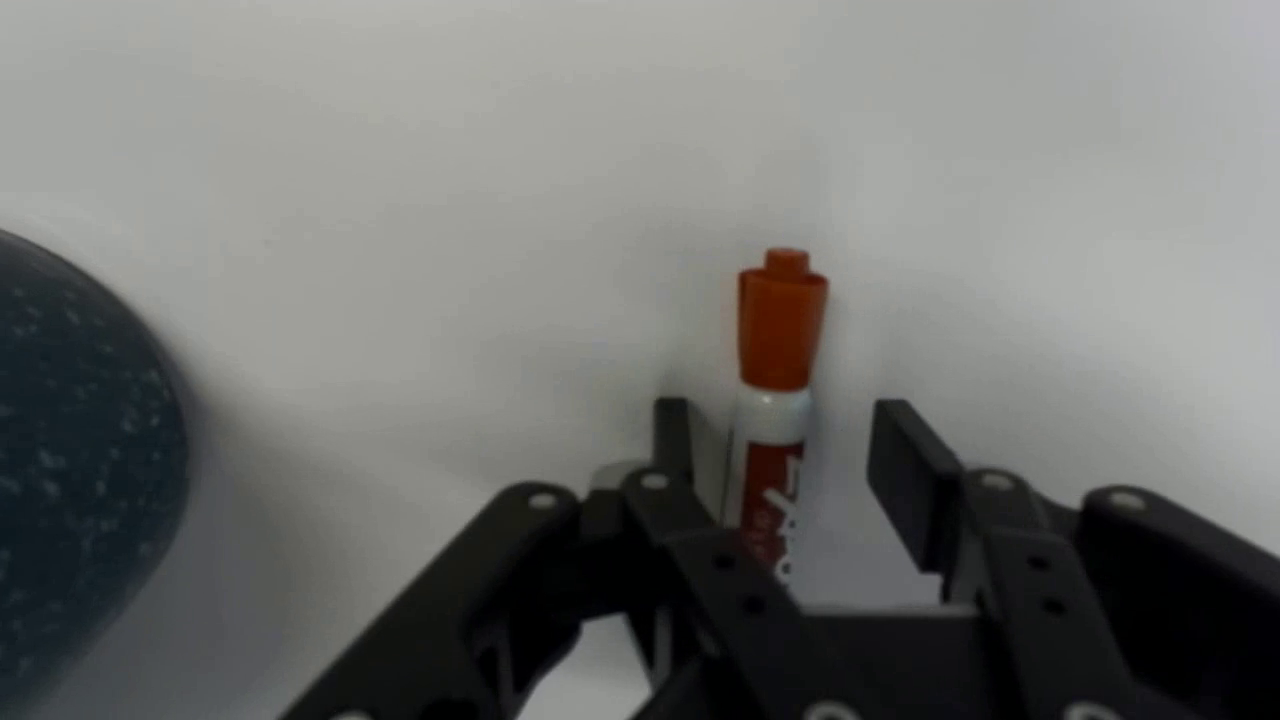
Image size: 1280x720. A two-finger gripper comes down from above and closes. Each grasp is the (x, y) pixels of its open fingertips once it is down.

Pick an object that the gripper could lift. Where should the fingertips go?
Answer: [[684, 387], [846, 385]]

